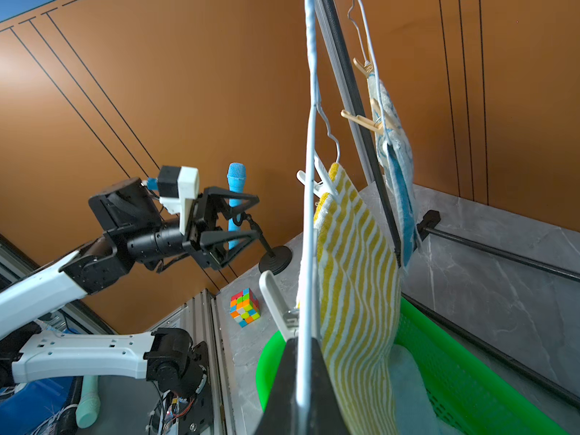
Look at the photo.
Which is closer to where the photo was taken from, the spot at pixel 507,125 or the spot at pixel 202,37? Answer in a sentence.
Looking at the spot at pixel 507,125 and the spot at pixel 202,37, what sits nearer the lens is the spot at pixel 507,125.
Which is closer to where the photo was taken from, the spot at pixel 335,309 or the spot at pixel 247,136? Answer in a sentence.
Looking at the spot at pixel 335,309 and the spot at pixel 247,136, what sits nearer the lens is the spot at pixel 335,309.
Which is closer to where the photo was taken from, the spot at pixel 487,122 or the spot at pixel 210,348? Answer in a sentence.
Looking at the spot at pixel 487,122 and the spot at pixel 210,348, what sits nearer the lens is the spot at pixel 487,122.
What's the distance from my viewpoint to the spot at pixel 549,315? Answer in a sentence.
The distance between the lens and the spot at pixel 549,315 is 0.365 m.
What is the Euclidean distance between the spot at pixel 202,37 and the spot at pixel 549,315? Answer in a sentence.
As the crow flies, the spot at pixel 202,37 to the spot at pixel 549,315 is 0.889 m.
